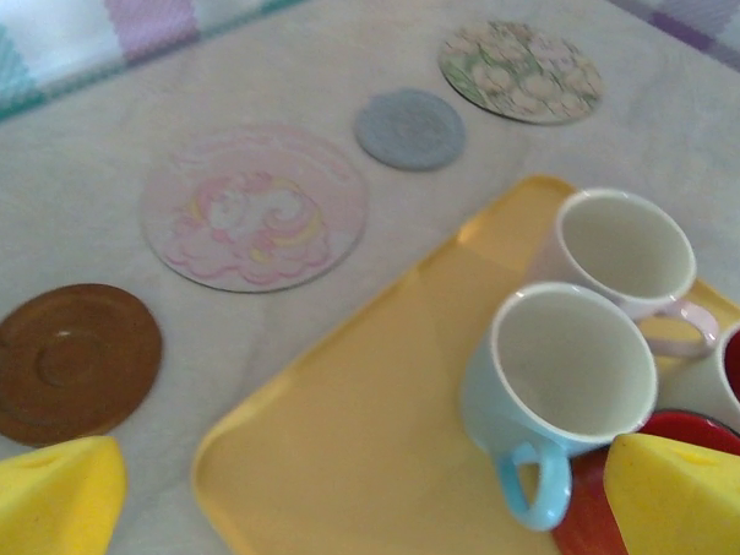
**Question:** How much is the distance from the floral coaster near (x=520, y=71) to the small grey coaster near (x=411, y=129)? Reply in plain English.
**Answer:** Measured point to point, the floral coaster near (x=520, y=71) and the small grey coaster near (x=411, y=129) are 17.0 cm apart.

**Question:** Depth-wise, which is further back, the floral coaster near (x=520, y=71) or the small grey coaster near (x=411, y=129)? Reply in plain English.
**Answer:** Between the floral coaster near (x=520, y=71) and the small grey coaster near (x=411, y=129), the more distant from the lens is the floral coaster.

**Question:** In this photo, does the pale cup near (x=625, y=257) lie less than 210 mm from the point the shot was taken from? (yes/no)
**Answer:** No.

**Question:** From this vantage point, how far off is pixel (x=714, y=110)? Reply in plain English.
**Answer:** Pixel (x=714, y=110) has a depth from the camera of 53.4 cm.

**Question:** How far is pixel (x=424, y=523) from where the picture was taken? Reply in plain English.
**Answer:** Seen from the camera, pixel (x=424, y=523) lies at a depth of 28.0 cm.

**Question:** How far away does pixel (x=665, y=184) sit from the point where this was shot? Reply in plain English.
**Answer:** Measured from the camera, pixel (x=665, y=184) is 46.1 cm away.

